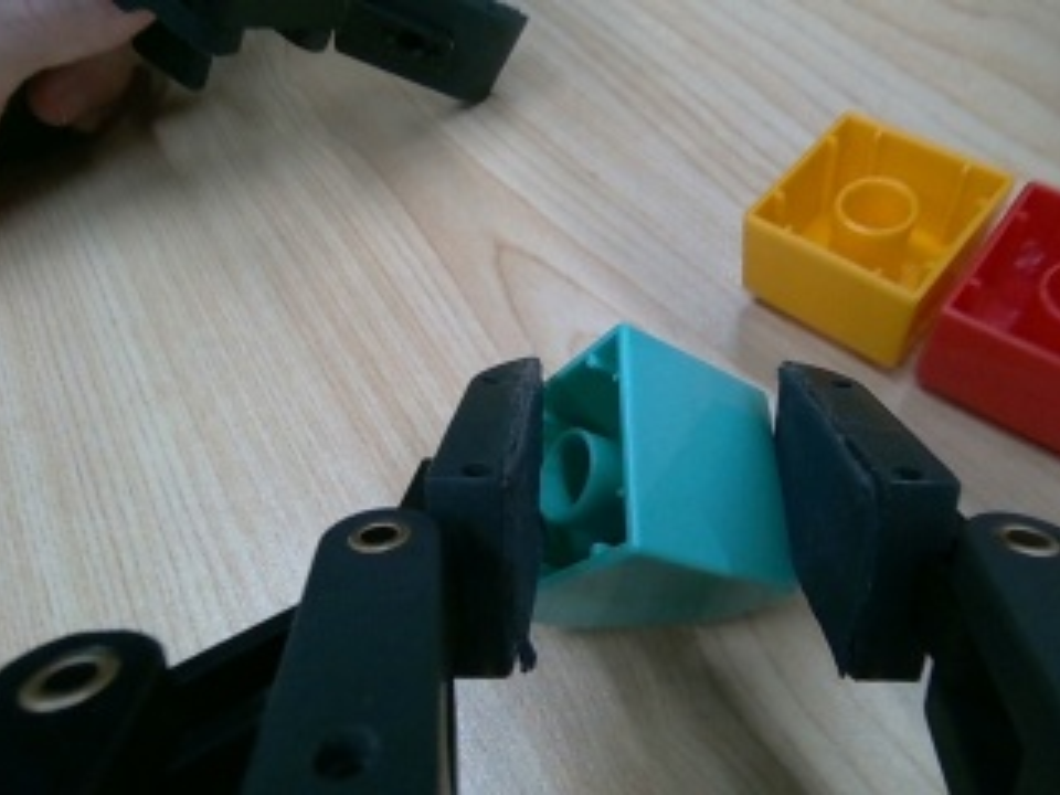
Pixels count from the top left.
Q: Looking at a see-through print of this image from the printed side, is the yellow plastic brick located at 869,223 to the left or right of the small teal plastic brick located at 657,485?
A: right
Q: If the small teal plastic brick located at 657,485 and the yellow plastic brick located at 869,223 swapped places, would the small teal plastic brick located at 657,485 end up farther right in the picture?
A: yes
